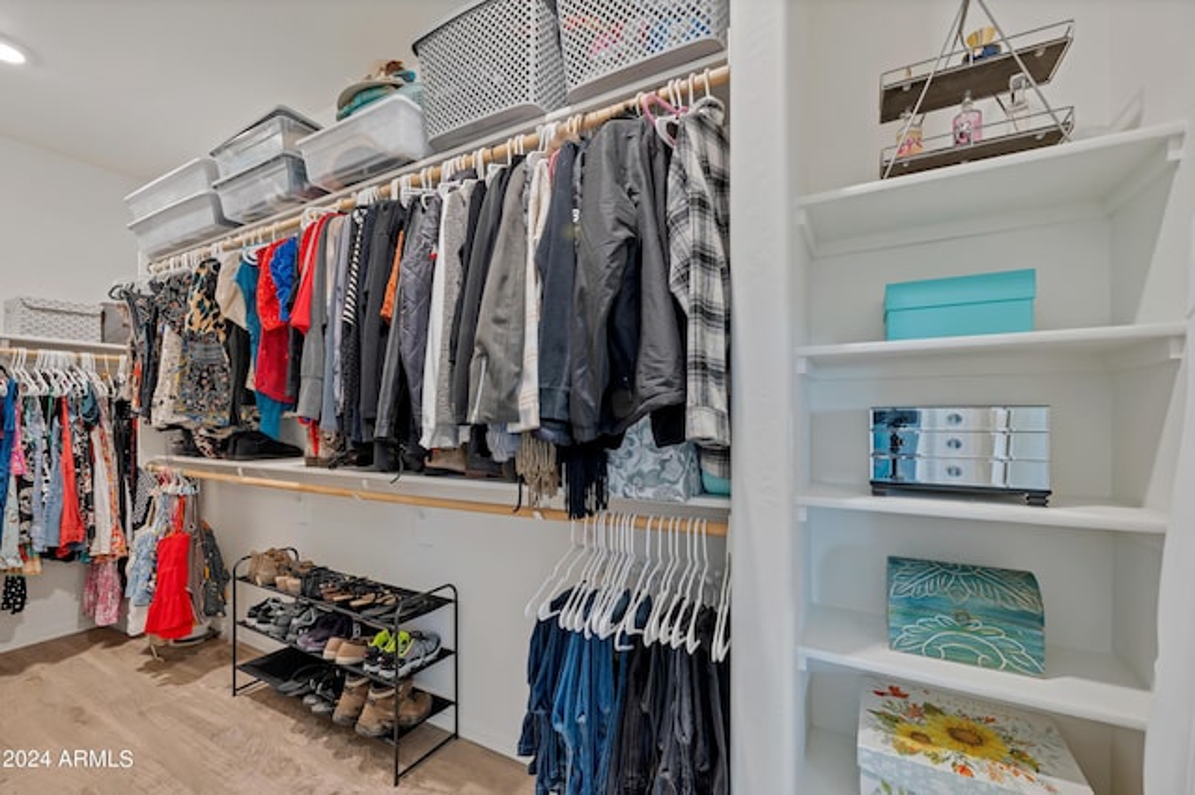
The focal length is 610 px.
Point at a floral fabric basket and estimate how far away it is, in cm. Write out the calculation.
Position in the image: (652, 469)
Endpoints: (609, 456), (701, 480)
Size in pixels = sqrt((701 - 609)^2 + (480 - 456)^2) = 95 px
True size ≈ 21.2 cm
Distance = focal length * true size / size in pixels = 610 * 21.2 / 95 = 136.1 cm
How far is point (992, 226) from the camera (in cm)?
136.3
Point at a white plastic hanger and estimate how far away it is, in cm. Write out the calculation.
Position in the image: (723, 614)
Endpoints: (717, 661), (729, 534)
Size in pixels = sqrt((729 - 717)^2 + (661 - 534)^2) = 128 px
True size ≈ 26.2 cm
Distance = focal length * true size / size in pixels = 610 * 26.2 / 128 = 124.9 cm
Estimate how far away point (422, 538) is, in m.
2.275
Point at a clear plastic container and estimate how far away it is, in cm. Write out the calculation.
Position in the image: (366, 144)
Endpoints: (307, 168), (422, 120)
Size in pixels = sqrt((422 - 307)^2 + (168 - 120)^2) = 125 px
True size ≈ 37.7 cm
Distance = focal length * true size / size in pixels = 610 * 37.7 / 125 = 184.0 cm
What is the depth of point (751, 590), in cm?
122.2
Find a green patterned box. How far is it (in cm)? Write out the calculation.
Position in the image: (968, 614)
Endpoints: (889, 594), (1044, 635)
Size in pixels = sqrt((1044 - 889)^2 + (635 - 594)^2) = 160 px
True size ≈ 32.7 cm
Distance = focal length * true size / size in pixels = 610 * 32.7 / 160 = 124.7 cm
